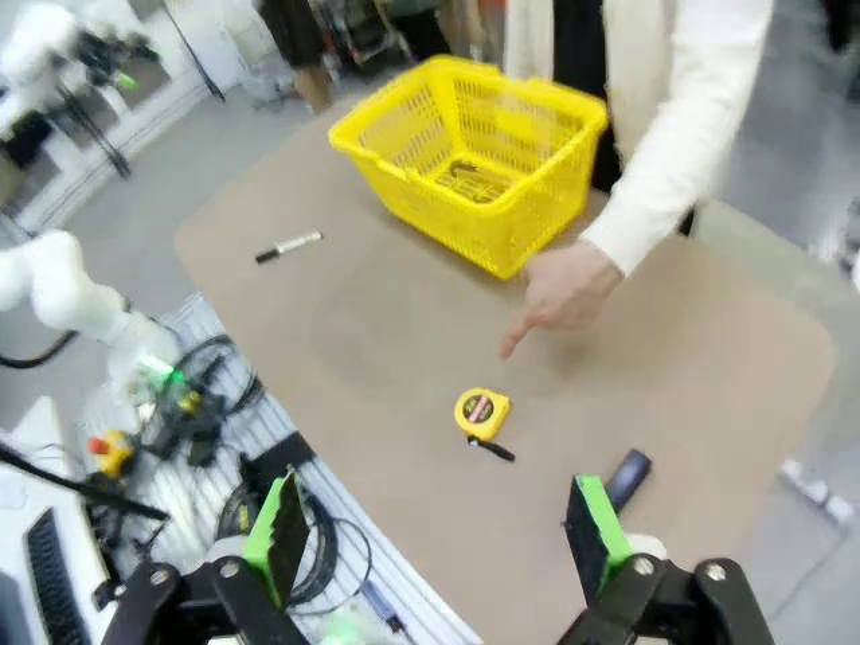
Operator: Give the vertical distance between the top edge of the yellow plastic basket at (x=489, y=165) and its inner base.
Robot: approximately 183 mm
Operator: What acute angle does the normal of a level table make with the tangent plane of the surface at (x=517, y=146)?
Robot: approximately 7°
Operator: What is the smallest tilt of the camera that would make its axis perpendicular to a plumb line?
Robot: approximately 54°
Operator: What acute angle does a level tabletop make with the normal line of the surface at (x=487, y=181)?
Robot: approximately 89°
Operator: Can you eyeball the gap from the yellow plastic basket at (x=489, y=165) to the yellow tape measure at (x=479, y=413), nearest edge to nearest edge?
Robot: approximately 153 mm
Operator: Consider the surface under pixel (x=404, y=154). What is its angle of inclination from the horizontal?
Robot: approximately 81°
